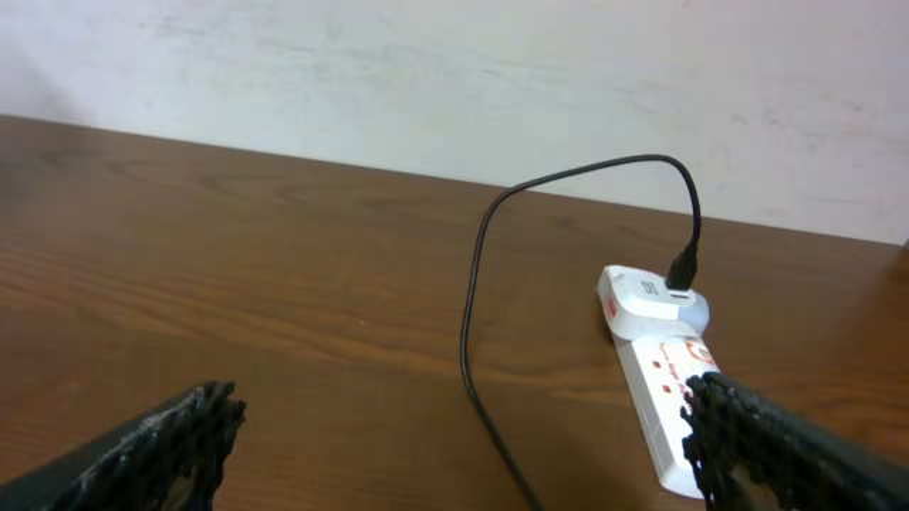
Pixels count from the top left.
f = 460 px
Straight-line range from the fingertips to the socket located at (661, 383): 25.4 centimetres.
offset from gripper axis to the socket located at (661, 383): Right: 13.8 centimetres, then down: 13.2 centimetres.
